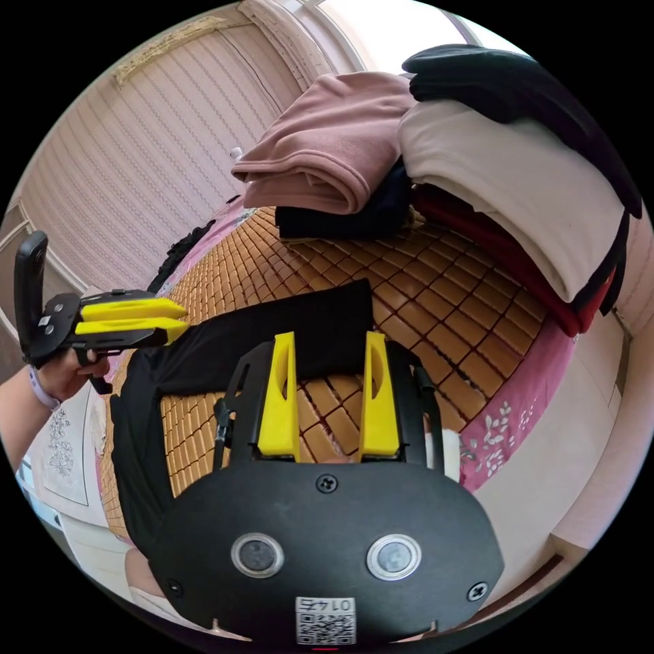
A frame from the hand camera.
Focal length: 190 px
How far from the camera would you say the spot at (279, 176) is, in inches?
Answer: Depth: 8.7 inches.
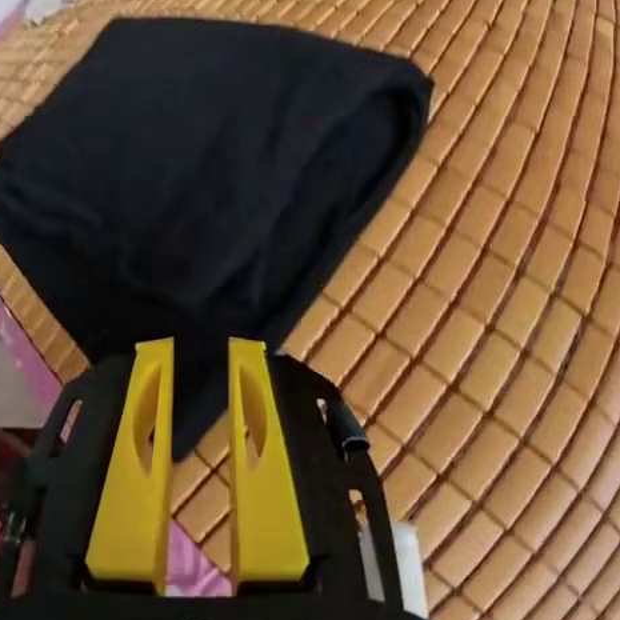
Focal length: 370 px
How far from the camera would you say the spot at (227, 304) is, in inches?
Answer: Depth: 9.7 inches.
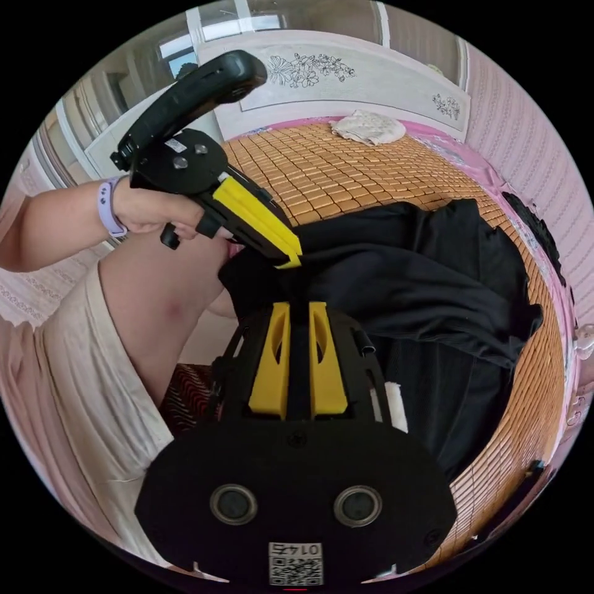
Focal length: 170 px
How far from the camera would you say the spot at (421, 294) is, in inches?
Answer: Depth: 7.8 inches.
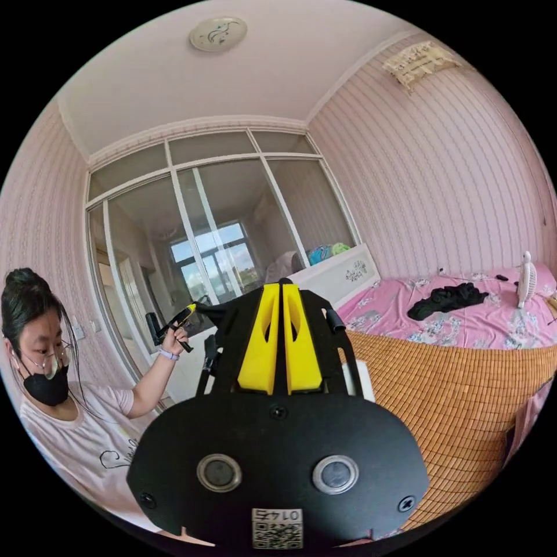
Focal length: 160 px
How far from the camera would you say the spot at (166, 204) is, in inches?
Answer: Depth: 55.8 inches.
